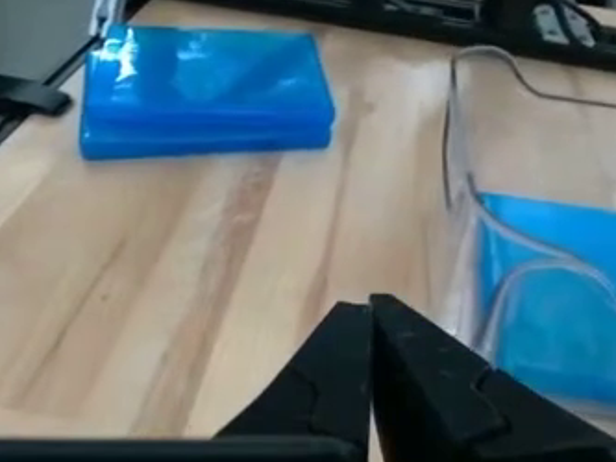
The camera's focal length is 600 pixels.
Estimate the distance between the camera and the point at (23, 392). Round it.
26 cm
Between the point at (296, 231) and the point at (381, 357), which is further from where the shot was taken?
the point at (296, 231)
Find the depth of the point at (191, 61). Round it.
45 cm
